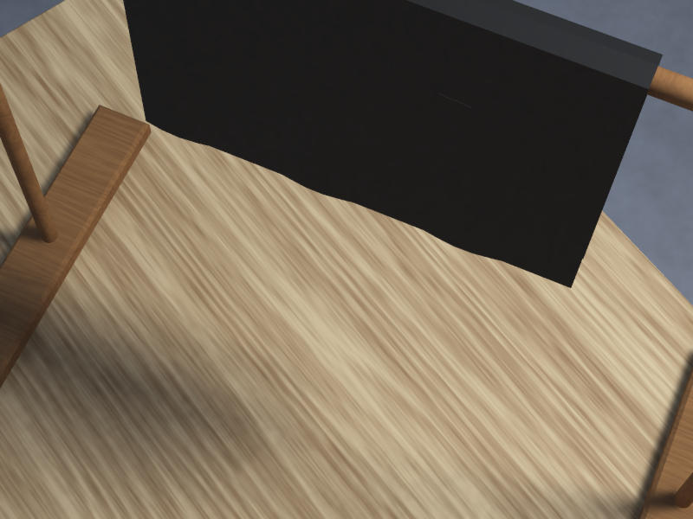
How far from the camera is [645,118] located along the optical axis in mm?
1669

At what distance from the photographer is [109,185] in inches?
28.00

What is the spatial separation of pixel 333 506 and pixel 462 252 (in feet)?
0.490

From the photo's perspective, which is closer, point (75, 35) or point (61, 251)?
point (61, 251)

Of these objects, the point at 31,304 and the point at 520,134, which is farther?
the point at 31,304

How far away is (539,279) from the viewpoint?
70.4 centimetres

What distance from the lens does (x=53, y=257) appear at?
69.2 cm

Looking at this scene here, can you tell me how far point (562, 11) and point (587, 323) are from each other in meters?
1.108

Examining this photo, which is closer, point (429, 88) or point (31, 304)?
point (429, 88)

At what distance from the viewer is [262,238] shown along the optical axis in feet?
2.336

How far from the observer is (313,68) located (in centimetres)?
43.9

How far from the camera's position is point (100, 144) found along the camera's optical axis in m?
0.721

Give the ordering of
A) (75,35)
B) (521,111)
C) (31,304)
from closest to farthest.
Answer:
(521,111) → (31,304) → (75,35)

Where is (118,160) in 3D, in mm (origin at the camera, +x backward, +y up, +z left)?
(-717, 52, 119)

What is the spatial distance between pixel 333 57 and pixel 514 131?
61 mm

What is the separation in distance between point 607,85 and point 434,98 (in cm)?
6.1

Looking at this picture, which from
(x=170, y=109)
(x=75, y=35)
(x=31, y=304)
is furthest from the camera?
(x=75, y=35)

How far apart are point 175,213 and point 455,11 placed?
0.354m

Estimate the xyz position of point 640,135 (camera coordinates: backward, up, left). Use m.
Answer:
(-1.659, 0.149, -0.354)

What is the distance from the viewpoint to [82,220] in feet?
2.301

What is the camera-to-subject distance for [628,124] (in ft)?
1.298

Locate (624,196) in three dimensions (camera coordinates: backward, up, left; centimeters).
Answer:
(-162.2, 7.4, -32.7)

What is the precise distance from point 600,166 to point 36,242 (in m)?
0.362
